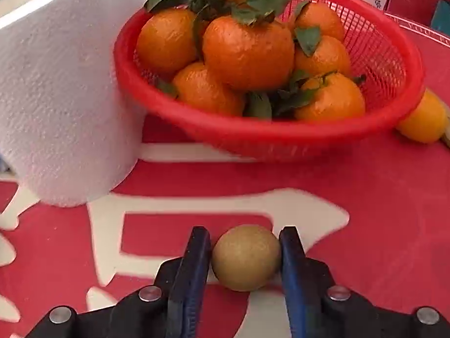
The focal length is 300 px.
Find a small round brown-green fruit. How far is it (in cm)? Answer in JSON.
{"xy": [246, 261], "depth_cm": 10.1}
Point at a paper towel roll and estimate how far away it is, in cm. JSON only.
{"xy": [44, 81], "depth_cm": 8.8}
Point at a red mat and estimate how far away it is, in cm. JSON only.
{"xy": [398, 219], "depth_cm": 13.5}
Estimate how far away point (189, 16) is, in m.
0.136
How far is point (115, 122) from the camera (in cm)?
12.8
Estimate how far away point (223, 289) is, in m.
0.116
